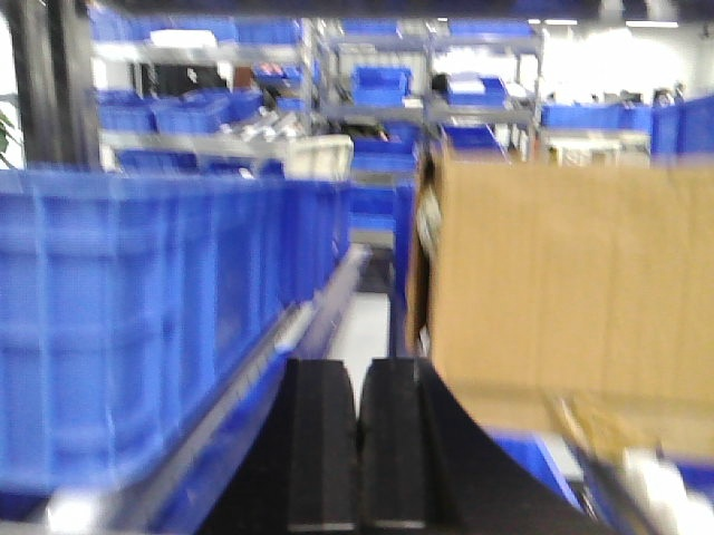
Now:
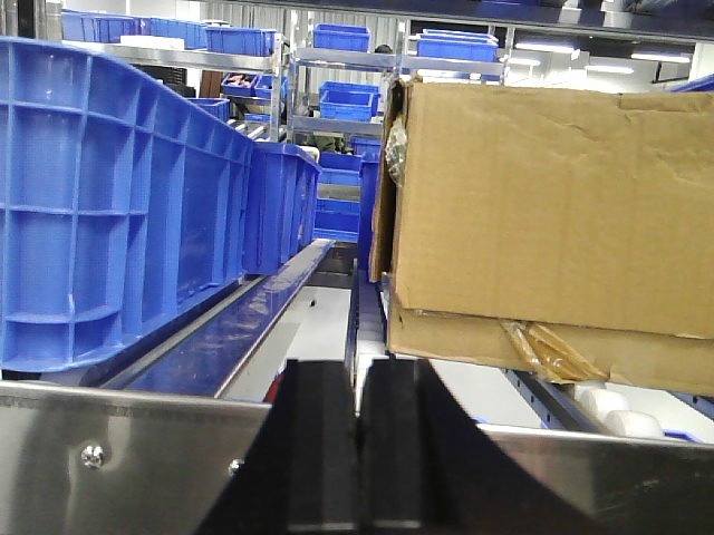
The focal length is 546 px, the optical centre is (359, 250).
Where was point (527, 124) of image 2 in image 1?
[565, 194]
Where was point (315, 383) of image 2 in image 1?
on the gripper
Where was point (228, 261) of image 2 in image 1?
[264, 303]
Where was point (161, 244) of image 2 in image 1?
[197, 329]
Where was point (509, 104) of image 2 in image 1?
[545, 174]
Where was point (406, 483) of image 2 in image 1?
on the gripper
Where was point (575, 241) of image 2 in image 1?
[621, 314]
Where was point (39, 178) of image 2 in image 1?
[73, 310]
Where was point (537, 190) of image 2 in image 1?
[579, 262]
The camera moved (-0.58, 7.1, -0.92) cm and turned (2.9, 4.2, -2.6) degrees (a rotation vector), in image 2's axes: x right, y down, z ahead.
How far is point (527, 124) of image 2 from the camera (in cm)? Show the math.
Match in image 1: (565, 194)
Lens distortion: small
Corrected for the turn = (565, 194) rotated by (-2.9, -4.2, 2.6) degrees = (521, 231)
Shift in y = 231 - 124 = 107 px
Pixels from centre = 231 - 250 = -19 px
Depth = (focal length * move down - pixels from centre * move ahead) / shift = (546 * 7.1 - (-19) * (-0.92)) / 107 = (3876.6 - 17.48) / 107 = 3859.12 / 107 = 36.1 cm
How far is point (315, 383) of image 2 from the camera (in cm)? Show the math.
Match in image 1: it moves with the camera, so can't triangulate
Depth by eye ≈ 10.1 cm
